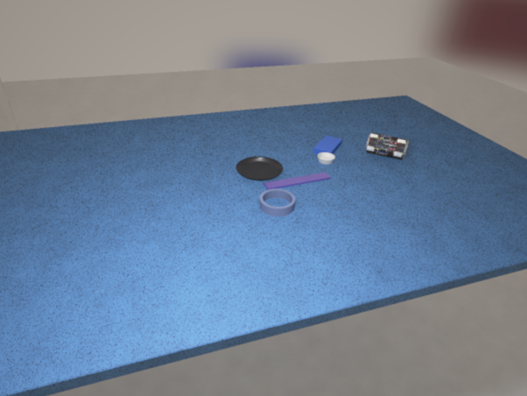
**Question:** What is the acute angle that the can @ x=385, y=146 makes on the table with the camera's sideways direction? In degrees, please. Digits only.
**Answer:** 25

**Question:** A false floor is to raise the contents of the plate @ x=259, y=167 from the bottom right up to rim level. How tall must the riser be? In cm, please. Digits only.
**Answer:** 1.1

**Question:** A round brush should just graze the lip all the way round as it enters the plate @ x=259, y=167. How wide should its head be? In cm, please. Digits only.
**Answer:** 13.7

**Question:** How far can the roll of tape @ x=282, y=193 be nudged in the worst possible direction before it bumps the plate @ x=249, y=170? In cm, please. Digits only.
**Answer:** 6.9

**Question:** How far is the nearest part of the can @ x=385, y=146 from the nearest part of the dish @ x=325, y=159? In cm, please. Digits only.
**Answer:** 11.6

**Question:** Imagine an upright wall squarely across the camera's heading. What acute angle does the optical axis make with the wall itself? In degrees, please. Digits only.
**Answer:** 57

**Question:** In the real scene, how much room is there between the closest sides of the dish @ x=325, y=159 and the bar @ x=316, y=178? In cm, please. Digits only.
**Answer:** 5.7

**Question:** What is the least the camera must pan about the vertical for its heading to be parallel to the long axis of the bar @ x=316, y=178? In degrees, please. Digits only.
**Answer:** 68

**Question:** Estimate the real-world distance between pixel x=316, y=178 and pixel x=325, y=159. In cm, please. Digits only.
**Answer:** 13.2

